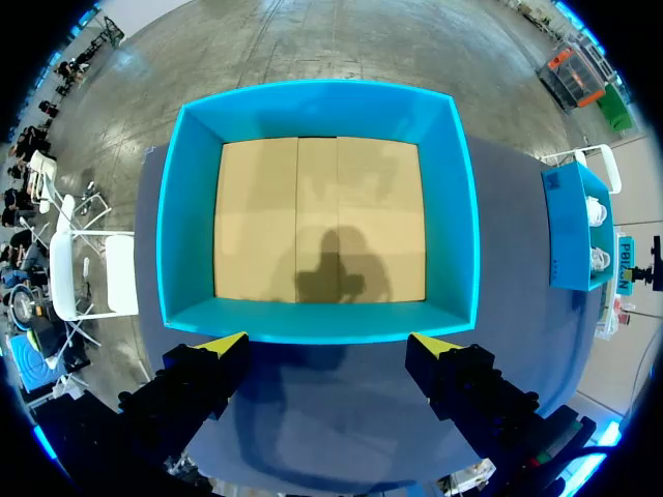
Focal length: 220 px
1. Which is the more distant of the spot at (x=364, y=106) and the spot at (x=386, y=417)? Use a full sentence.
Ranking the spot at (x=364, y=106) and the spot at (x=386, y=417) by depth, the farther comes out as the spot at (x=386, y=417).
2. Which is the more distant of the spot at (x=171, y=98) and the spot at (x=407, y=145)? Use a full sentence.
Ranking the spot at (x=171, y=98) and the spot at (x=407, y=145) by depth, the farther comes out as the spot at (x=171, y=98).
3. is the spot at (x=335, y=258) closer than 80 centimeters to the camera
(Y/N)
Y
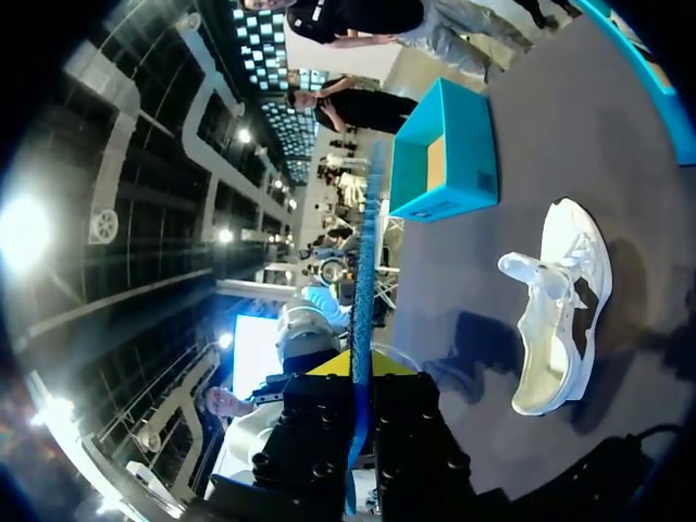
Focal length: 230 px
4. Which is the more distant of the spot at (x=255, y=123) and the spot at (x=196, y=154)? Use a full sentence.
Ranking the spot at (x=255, y=123) and the spot at (x=196, y=154) by depth, the farther comes out as the spot at (x=255, y=123).
5. Which is the more distant of the spot at (x=243, y=174) and the spot at (x=544, y=373)? Use a full sentence.
Ranking the spot at (x=243, y=174) and the spot at (x=544, y=373) by depth, the farther comes out as the spot at (x=243, y=174).
6. is the spot at (x=326, y=238) closer than 300 centimeters to the camera
(Y/N)
N
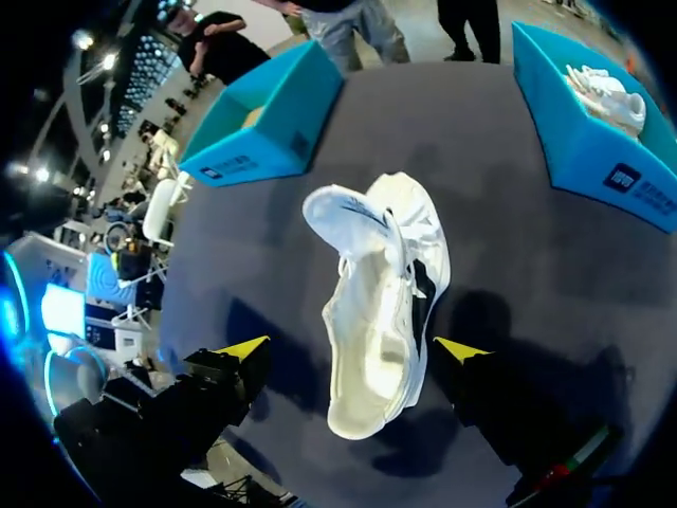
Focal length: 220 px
7. Which is the more distant of the spot at (x=361, y=73) and the spot at (x=242, y=133)? Use a full sentence.
Ranking the spot at (x=361, y=73) and the spot at (x=242, y=133) by depth, the farther comes out as the spot at (x=361, y=73).
8. Which is the more distant of the spot at (x=462, y=151) and the spot at (x=254, y=306)? Use a full sentence.
Ranking the spot at (x=462, y=151) and the spot at (x=254, y=306) by depth, the farther comes out as the spot at (x=254, y=306).
9. is the spot at (x=530, y=290) closer than 40 centimeters to the camera
(Y/N)
Y
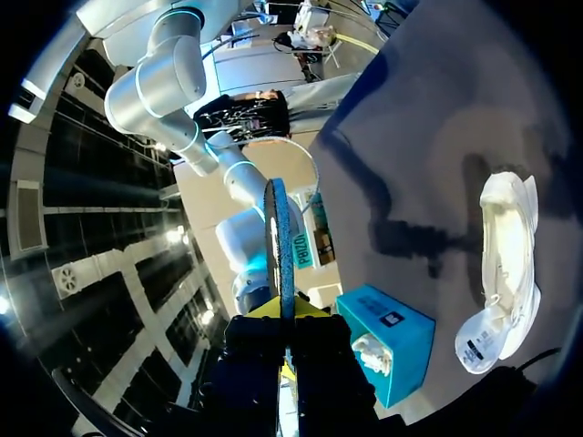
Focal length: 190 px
10. Which is the more distant of the spot at (x=324, y=266) and the spot at (x=440, y=151)? Use a full sentence.
Ranking the spot at (x=324, y=266) and the spot at (x=440, y=151) by depth, the farther comes out as the spot at (x=324, y=266).
11. Which is the more distant of the spot at (x=316, y=68) and the spot at (x=177, y=295)? Use a full sentence.
Ranking the spot at (x=316, y=68) and the spot at (x=177, y=295) by depth, the farther comes out as the spot at (x=177, y=295).
12. is the spot at (x=201, y=277) closer than 390 centimeters to the camera
(Y/N)
N
